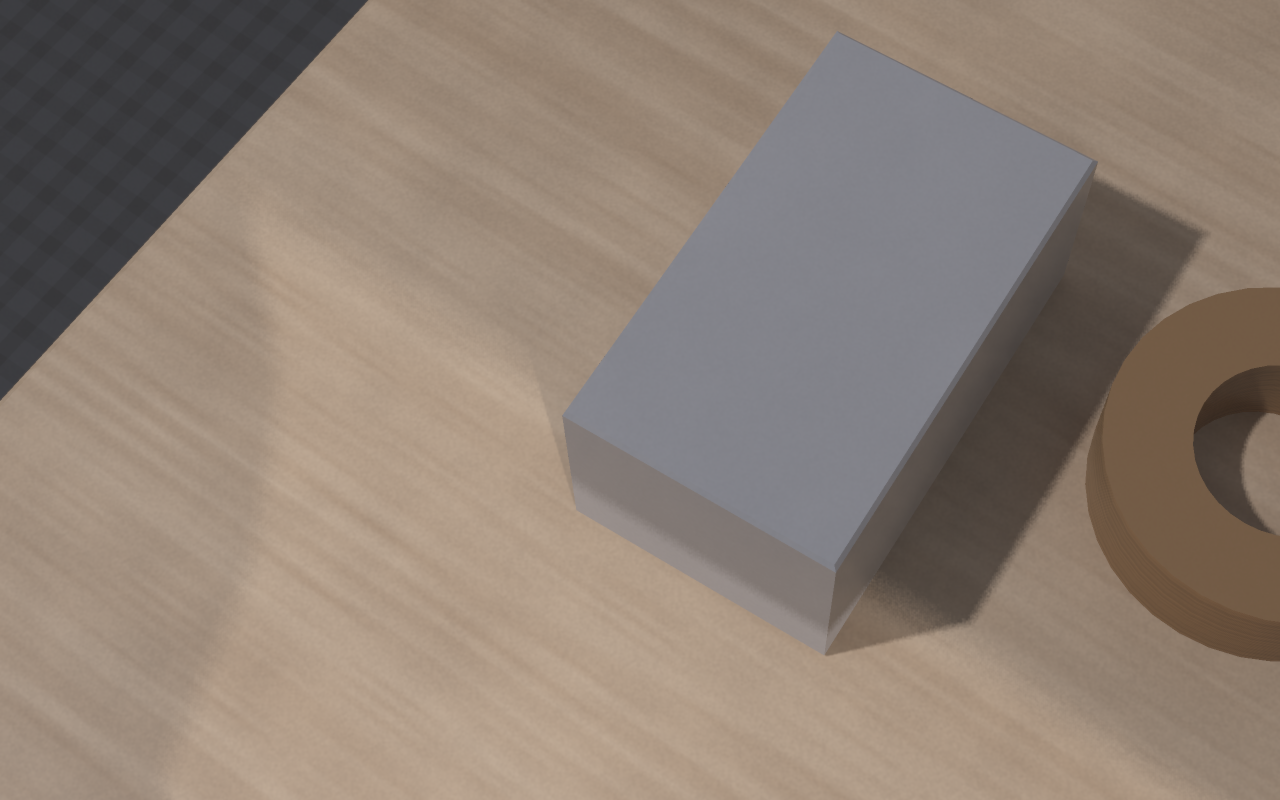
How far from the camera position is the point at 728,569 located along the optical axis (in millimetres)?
367

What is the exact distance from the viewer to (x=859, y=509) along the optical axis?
13.50 inches

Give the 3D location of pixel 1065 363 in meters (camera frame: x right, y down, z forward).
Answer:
(0.078, -0.007, 0.399)

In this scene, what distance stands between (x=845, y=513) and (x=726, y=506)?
0.019 metres

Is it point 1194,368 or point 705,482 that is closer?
point 705,482

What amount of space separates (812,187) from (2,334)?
1.022 metres

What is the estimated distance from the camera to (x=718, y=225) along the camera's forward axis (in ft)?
1.200

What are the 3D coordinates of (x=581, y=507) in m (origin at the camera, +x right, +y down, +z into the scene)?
(-0.010, 0.019, 0.386)

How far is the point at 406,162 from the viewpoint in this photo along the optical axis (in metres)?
0.422

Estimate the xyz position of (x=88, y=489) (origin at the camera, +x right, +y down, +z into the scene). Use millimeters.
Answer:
(-100, 16, 394)

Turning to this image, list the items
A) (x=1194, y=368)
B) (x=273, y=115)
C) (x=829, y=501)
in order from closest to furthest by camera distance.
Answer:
(x=829, y=501)
(x=1194, y=368)
(x=273, y=115)

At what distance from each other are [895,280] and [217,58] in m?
1.088

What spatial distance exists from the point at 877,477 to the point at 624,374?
44mm

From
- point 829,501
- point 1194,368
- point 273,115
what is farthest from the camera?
point 273,115

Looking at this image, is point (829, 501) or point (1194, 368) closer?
point (829, 501)

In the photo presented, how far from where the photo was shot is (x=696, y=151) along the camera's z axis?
42.1 cm

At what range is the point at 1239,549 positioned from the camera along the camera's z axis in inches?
14.26

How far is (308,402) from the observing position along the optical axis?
400mm

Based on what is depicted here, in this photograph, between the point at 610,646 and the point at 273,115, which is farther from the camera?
the point at 273,115

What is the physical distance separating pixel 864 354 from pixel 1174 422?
59 mm

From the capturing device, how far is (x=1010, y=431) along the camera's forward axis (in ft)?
1.291

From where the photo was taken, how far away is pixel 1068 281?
40.6 centimetres

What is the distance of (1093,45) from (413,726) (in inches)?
7.38
